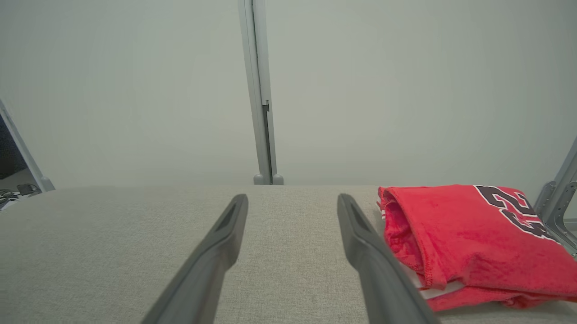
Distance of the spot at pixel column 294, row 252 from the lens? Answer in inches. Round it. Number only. 12
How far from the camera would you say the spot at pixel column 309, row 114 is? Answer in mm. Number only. 721
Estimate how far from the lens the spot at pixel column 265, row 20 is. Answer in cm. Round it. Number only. 62
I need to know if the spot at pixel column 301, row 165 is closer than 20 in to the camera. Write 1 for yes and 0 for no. 0
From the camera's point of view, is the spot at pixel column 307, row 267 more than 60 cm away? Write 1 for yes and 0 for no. 0
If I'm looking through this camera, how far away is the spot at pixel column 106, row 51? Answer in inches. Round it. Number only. 28
